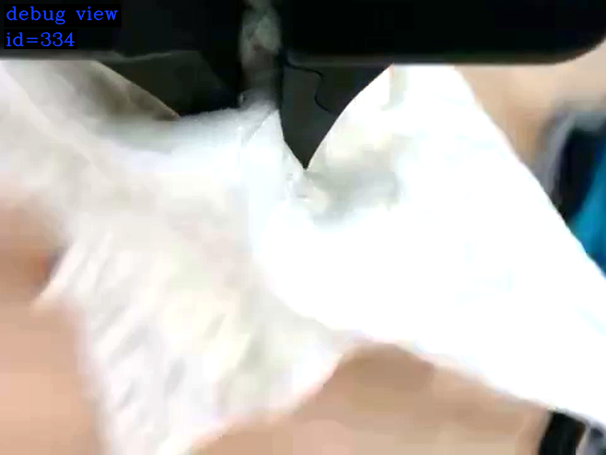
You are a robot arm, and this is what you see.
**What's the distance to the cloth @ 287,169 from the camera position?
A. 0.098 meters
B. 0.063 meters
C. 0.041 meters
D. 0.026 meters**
A

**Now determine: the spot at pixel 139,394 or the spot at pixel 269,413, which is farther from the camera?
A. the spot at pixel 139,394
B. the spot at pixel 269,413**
B

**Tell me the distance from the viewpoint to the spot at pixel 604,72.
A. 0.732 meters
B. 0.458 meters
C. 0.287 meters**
B

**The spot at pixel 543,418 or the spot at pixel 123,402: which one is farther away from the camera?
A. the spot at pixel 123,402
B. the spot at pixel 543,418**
B

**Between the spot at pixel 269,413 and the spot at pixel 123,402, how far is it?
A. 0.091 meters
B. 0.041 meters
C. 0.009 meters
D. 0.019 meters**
A

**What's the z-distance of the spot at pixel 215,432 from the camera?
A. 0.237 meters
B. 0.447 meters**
A

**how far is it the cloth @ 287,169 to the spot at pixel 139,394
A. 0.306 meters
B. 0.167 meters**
B

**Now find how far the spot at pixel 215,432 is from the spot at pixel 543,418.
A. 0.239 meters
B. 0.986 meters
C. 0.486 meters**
C

